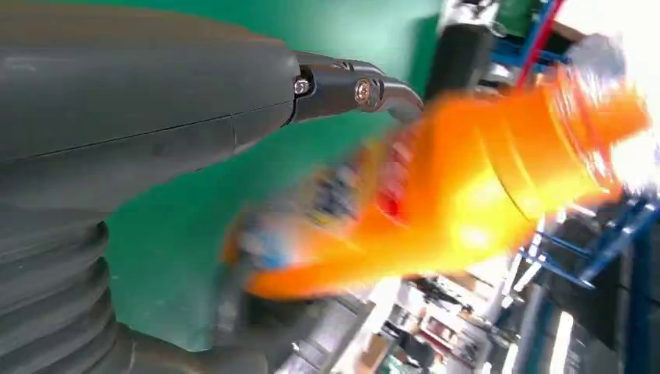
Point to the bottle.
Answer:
(436, 202)

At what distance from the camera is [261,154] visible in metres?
0.416

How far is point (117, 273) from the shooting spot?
30.2 centimetres
